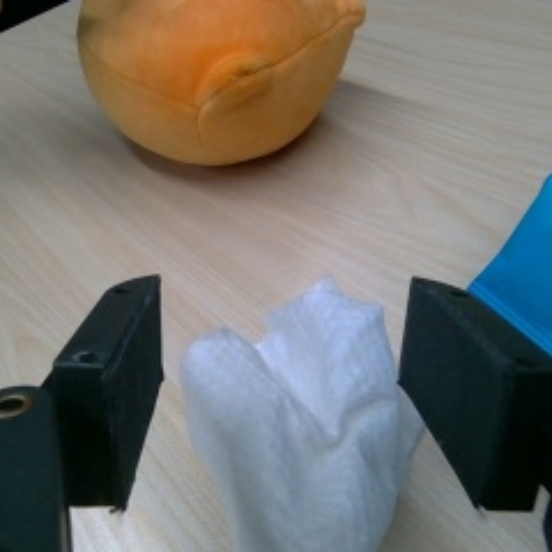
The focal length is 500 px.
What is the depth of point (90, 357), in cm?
7.2
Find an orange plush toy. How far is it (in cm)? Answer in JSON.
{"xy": [212, 72], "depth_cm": 21.5}
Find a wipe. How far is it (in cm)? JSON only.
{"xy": [304, 419], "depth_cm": 11.4}
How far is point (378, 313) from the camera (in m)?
0.140
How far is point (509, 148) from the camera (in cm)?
24.5
